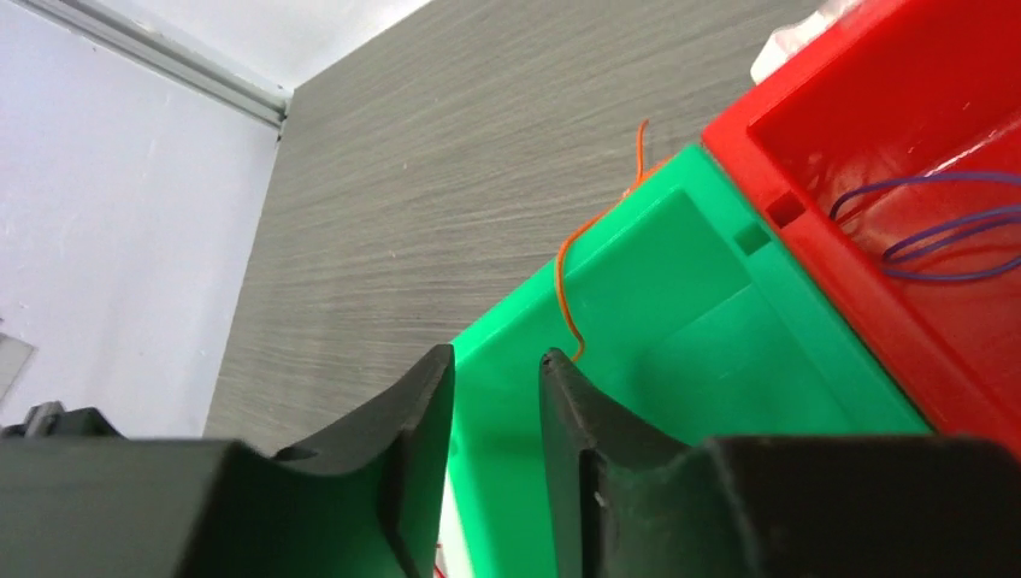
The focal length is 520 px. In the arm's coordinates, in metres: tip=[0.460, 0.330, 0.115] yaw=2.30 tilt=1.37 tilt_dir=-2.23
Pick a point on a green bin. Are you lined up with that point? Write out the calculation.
Green bin: pixel (725, 352)
Spot straight below the gripper: (649, 409)
Error right in the picture: about 0.035 m
Error up in the picture: about 0.016 m
Picture right, in the arm's axes = (cos(yaw), sin(yaw)) = (cos(2.30), sin(2.30)) = (-0.666, 0.746)
Picture up, in the arm's axes = (-sin(yaw), cos(yaw)) = (-0.746, -0.666)
Move = error right * picture right + error up * picture up = 0.035 * (-0.666, 0.746) + 0.016 * (-0.746, -0.666) = (-0.035, 0.015) m
New position = tip + move = (0.460, 0.330) + (-0.035, 0.015) = (0.425, 0.345) m
Distance to move = sqrt((-0.035)^2 + 0.015^2) = 0.038 m
Lined up (within 0.02 m)? 0.038 >= 0.02, so no
